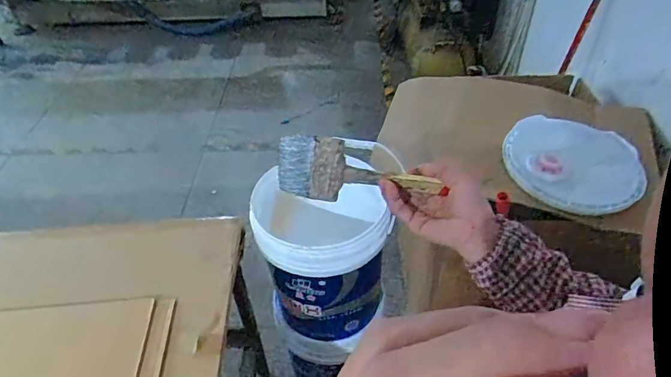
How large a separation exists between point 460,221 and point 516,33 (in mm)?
2038

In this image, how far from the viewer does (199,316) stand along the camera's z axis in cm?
85.7

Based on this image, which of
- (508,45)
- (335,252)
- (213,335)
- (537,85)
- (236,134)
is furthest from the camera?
(236,134)

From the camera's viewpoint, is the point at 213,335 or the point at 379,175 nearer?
the point at 379,175

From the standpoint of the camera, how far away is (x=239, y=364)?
141.3 centimetres

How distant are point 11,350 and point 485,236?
0.867 m

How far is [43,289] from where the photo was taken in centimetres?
93.2

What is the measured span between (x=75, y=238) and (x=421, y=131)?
2.938ft

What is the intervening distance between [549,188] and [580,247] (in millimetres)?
151

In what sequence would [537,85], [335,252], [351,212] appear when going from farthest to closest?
[537,85] > [351,212] > [335,252]

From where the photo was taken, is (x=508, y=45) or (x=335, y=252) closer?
(x=335, y=252)

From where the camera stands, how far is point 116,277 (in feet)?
2.982

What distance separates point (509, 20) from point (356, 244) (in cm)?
168.2

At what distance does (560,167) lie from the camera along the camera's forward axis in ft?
3.386

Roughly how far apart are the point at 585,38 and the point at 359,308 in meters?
1.151

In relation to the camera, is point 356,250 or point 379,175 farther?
point 356,250

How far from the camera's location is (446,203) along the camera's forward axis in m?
0.538

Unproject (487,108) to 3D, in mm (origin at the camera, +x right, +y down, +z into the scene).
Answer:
(442, -232, 1349)

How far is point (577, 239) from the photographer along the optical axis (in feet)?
3.356

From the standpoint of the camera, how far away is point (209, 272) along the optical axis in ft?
3.112

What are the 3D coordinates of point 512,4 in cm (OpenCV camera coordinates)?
(79.2, -82.4, 207.0)

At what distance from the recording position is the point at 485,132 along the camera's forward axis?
1329 millimetres

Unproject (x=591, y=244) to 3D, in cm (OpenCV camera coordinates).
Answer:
(56.7, 12.3, 102.4)
